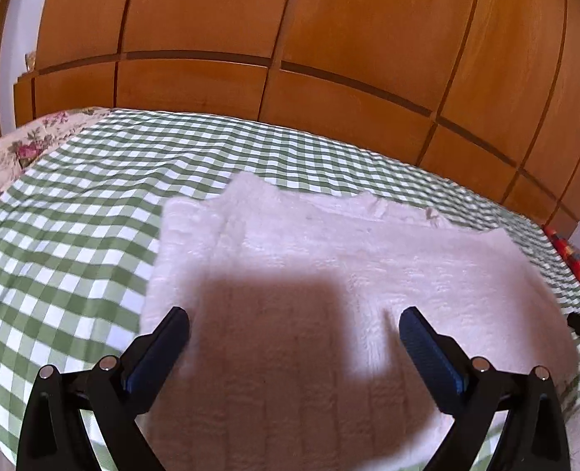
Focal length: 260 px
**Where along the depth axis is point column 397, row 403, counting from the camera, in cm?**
Maybe 10.4cm.

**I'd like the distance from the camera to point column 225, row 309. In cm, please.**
Point column 225, row 309 sits about 13.8cm away.

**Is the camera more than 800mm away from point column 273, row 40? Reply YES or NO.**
NO

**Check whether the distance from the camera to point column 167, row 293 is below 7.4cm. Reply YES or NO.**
NO

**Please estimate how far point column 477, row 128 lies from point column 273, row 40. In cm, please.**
54.7cm or so.

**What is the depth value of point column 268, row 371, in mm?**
Point column 268, row 371 sits about 113mm away.

